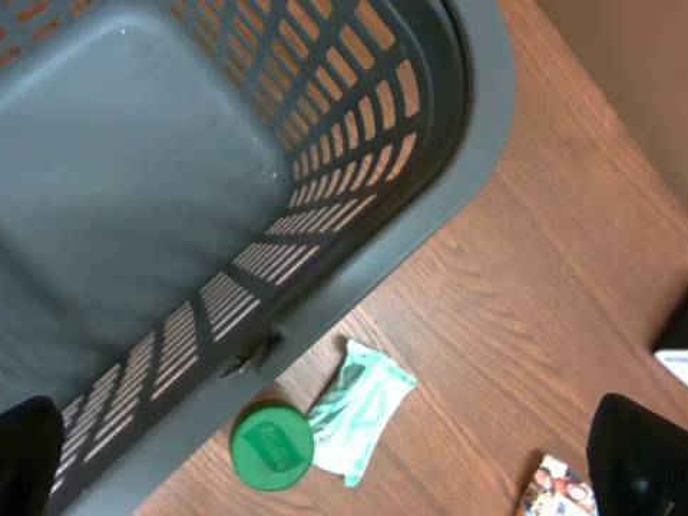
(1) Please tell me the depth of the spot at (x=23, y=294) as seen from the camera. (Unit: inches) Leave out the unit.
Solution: 14.9
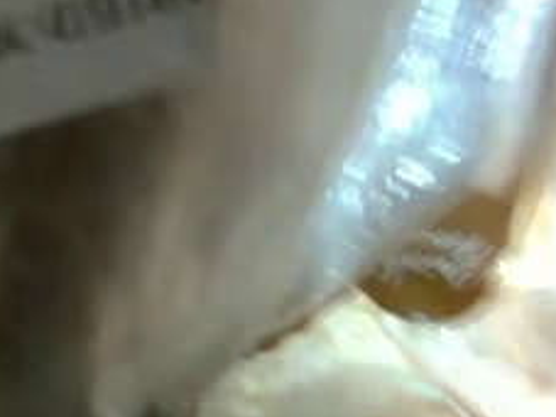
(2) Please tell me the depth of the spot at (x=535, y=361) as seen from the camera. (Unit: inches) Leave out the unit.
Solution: 5.2
